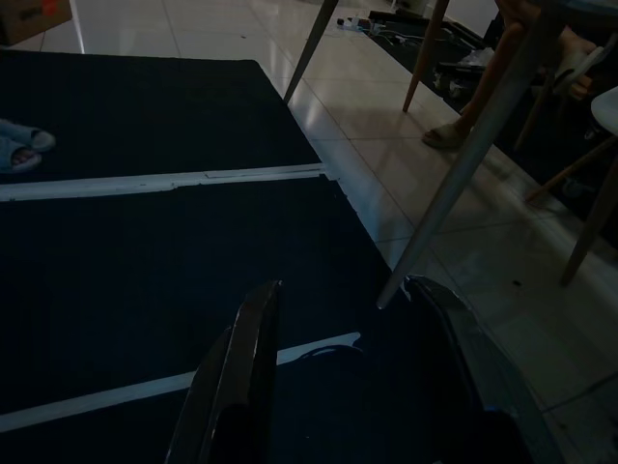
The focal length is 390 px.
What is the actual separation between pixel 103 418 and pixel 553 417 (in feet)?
2.333

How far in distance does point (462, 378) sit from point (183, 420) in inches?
1.98

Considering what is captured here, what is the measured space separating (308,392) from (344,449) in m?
0.074

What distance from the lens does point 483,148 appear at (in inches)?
20.13

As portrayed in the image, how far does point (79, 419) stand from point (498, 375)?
1.597 ft

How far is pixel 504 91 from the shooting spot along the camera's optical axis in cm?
46.8

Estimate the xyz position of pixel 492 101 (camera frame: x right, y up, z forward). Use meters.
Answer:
(0.234, 0.159, 0.483)

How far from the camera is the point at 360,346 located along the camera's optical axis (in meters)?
0.538

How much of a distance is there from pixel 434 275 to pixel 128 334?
1.912ft

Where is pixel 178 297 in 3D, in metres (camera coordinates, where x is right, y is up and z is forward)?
(-0.181, -0.097, 0.537)

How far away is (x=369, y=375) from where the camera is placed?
0.510 meters

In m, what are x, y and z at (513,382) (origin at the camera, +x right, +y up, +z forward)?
(0.038, -0.028, 0.070)

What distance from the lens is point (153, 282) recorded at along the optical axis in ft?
1.793

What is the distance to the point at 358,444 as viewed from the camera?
0.450 m

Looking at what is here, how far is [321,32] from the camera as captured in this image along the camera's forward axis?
991 millimetres

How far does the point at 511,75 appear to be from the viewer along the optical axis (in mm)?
458

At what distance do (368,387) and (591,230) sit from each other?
703 mm

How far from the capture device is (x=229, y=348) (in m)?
0.077
